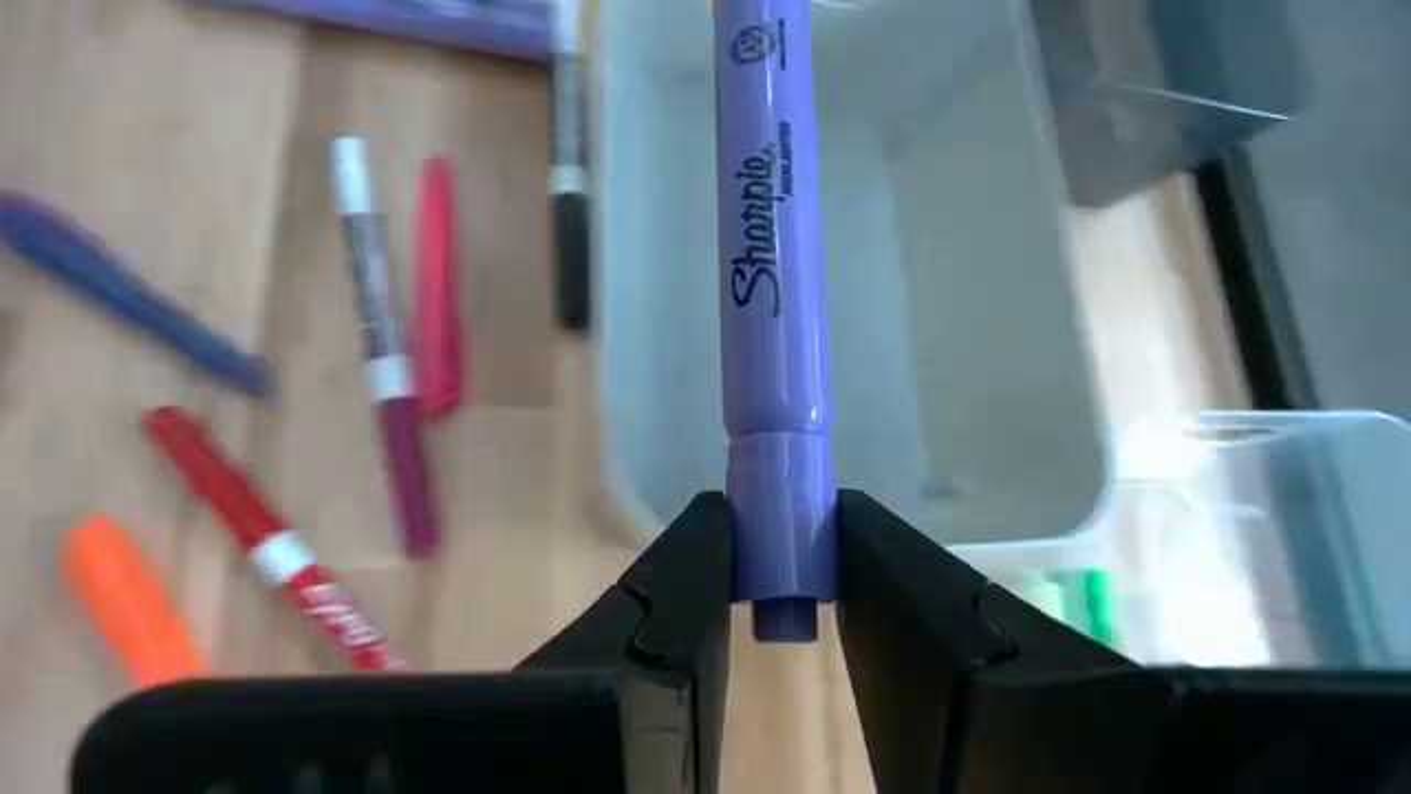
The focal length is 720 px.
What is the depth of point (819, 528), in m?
0.096
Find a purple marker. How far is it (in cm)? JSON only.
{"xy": [770, 263], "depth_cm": 10.5}
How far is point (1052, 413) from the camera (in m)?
0.227
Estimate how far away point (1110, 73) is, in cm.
23.8
